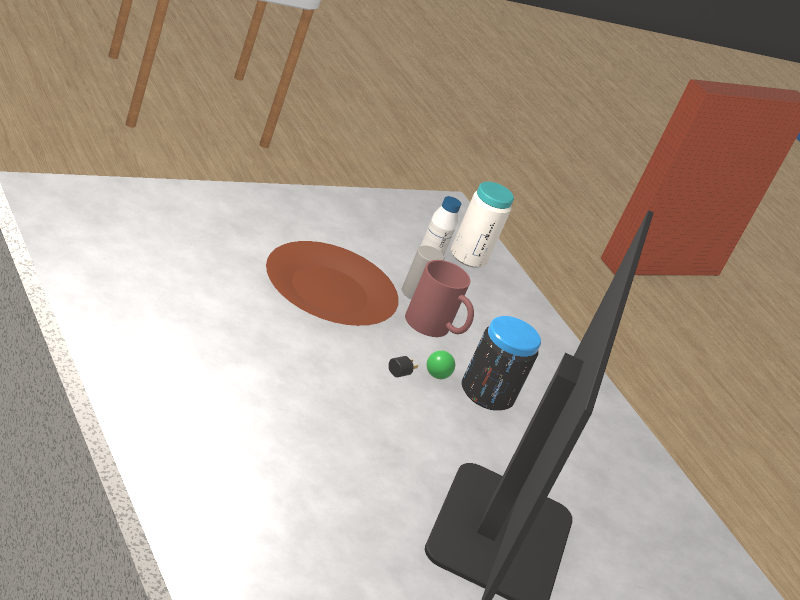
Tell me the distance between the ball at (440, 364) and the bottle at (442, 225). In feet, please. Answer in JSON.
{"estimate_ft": 1.1}
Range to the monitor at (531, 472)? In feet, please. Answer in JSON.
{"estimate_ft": 5.8}
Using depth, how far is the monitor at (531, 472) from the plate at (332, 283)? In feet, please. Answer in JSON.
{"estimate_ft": 1.9}
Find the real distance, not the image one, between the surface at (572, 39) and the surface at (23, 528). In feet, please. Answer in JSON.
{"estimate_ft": 14.2}
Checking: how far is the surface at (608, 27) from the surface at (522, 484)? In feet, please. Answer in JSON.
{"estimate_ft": 13.8}
